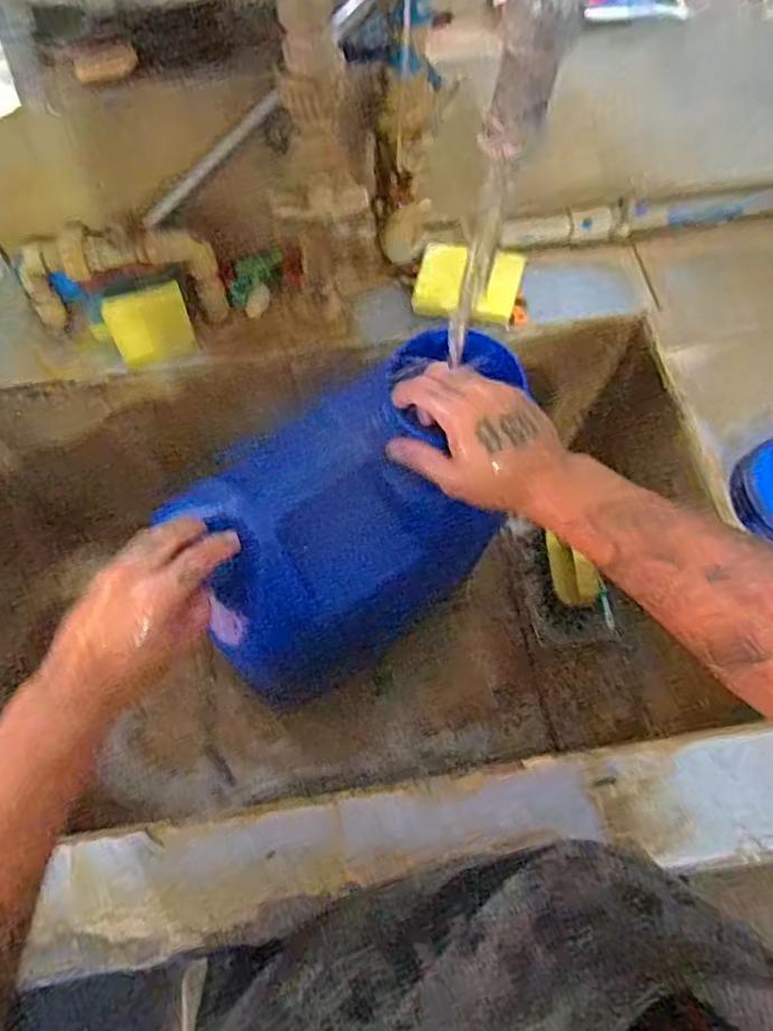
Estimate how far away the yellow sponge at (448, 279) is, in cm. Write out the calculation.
Opposite edges: (414, 281), (521, 295)
Physical size ≈ 11.2 cm
Apparent size = √((521 - 414)² + (295 - 281)²) = 108 px
Focal length ≈ 660 px
Depth = focal length · physical size / apparent size = 660 · 11.2 / 108 = 68.4 cm
